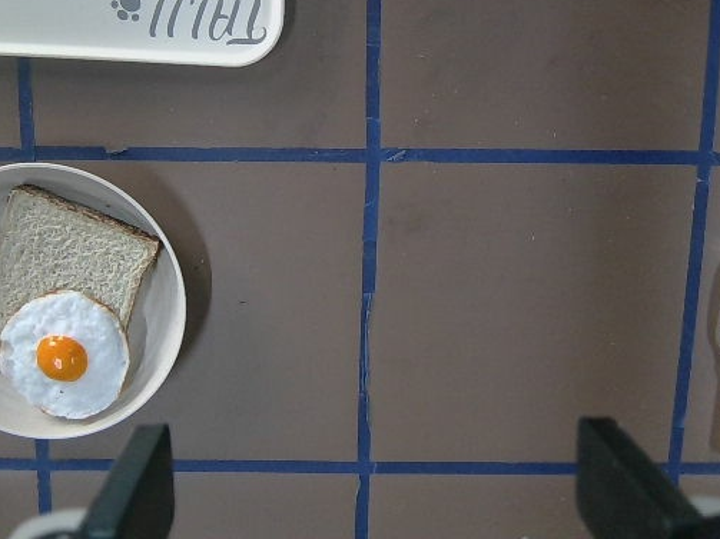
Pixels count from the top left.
Q1. Still short of the bread at (57,245) after the jaws advance 4.9 inches straight ahead?
(A) Yes
(B) No
A1. (A) Yes

Q2. Lateral shift needed to align the end effector with the bread at (57,245)?
(A) 8 inches to the right
(B) 8 inches to the left
A2. (B) 8 inches to the left

